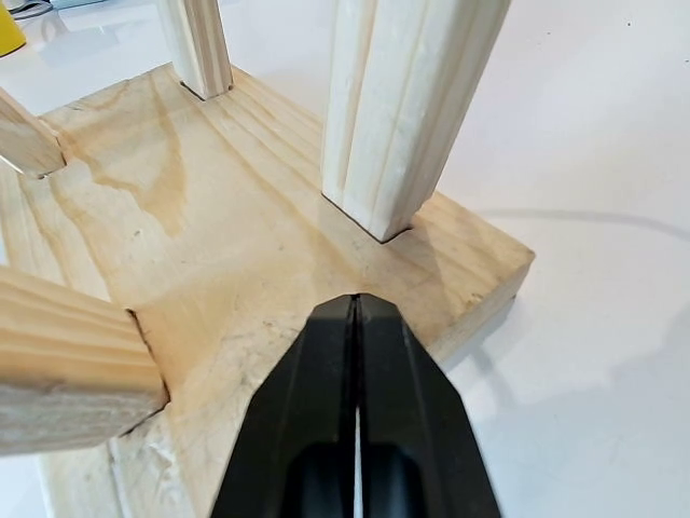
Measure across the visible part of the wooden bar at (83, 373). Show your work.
Actual size ≈ 4.1 cm
Edges: (83, 295), (83, 447)
Size in pixels = 447 - 295 = 152 px
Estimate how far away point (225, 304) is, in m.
0.111
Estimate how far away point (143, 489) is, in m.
0.084
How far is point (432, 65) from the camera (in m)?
0.080
